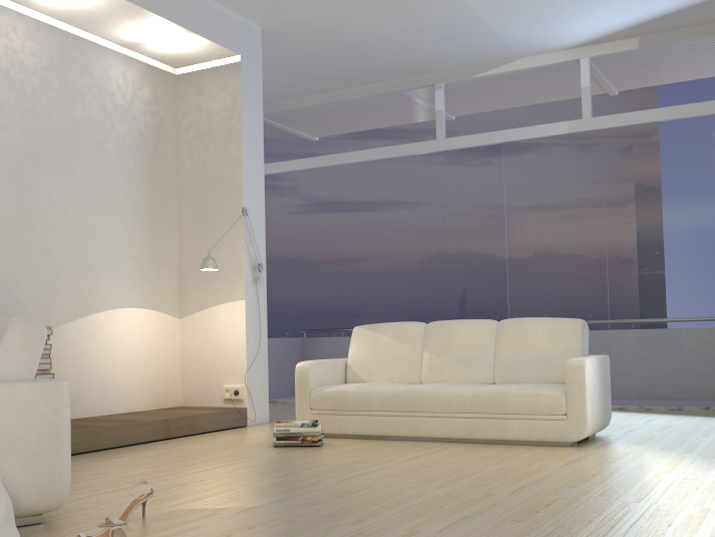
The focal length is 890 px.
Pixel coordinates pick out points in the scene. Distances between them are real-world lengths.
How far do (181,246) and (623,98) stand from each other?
10824 mm

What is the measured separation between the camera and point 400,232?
48.2 feet

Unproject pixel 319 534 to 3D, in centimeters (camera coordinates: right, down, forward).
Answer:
(-14, 98, 325)

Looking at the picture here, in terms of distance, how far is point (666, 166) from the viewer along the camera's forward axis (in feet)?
28.5

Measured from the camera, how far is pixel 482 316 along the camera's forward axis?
1489cm

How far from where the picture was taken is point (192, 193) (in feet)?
26.1

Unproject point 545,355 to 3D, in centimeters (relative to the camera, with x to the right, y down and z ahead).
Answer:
(134, 63, 645)

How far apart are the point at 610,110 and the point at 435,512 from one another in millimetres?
13775

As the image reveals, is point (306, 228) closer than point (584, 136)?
No

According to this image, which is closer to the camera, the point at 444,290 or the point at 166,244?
the point at 166,244

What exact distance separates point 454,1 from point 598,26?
5.27 ft

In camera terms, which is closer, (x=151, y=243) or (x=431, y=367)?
(x=431, y=367)

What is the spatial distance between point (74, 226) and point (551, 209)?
187 inches

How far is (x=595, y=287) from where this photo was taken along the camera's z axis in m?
8.90

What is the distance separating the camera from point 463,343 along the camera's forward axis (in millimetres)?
6761

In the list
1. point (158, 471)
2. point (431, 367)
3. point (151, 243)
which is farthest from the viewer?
point (151, 243)

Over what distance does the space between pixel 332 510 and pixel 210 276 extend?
14.3 feet

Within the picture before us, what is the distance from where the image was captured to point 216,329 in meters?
7.75

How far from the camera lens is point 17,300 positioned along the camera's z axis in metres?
6.26

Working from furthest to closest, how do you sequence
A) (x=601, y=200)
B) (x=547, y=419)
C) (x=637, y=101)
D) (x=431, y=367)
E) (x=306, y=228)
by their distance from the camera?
(x=637, y=101) → (x=306, y=228) → (x=601, y=200) → (x=431, y=367) → (x=547, y=419)

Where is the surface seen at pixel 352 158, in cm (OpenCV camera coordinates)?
(-6, -125, 1017)

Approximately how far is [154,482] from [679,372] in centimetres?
568

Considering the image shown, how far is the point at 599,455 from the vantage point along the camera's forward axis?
538cm
